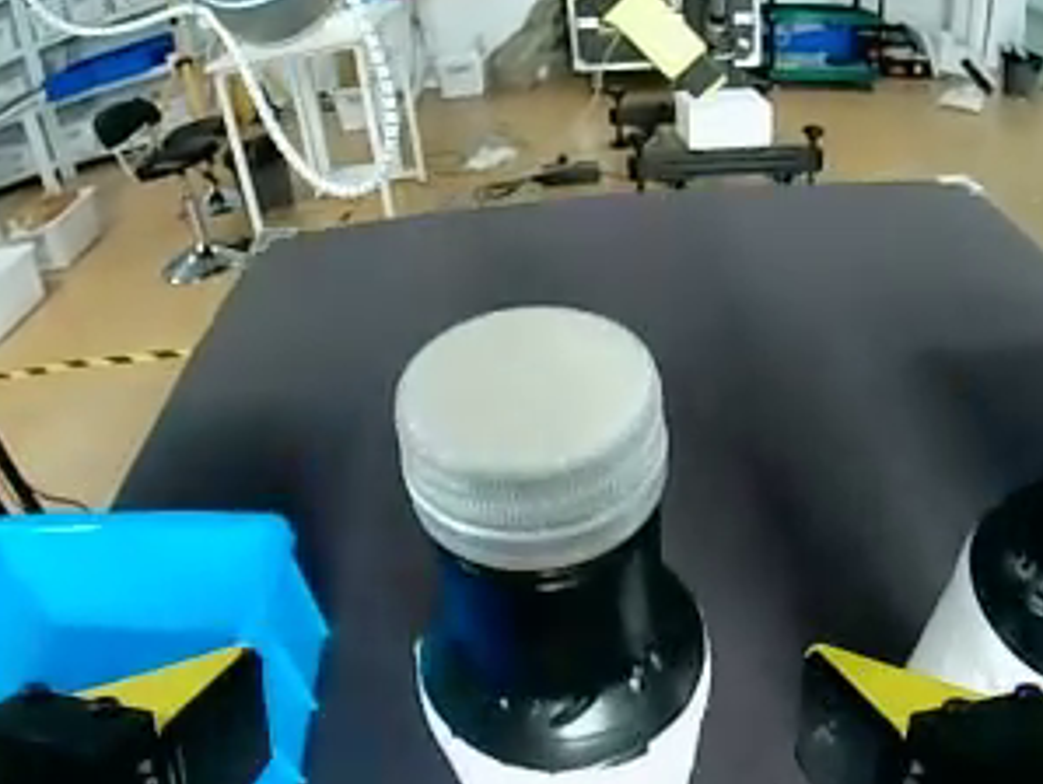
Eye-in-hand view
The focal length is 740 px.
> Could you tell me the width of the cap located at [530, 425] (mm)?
36
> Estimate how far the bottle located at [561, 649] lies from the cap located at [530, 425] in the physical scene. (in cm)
4.0
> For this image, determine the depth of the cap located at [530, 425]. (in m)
0.097
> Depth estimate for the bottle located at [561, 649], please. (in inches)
4.5
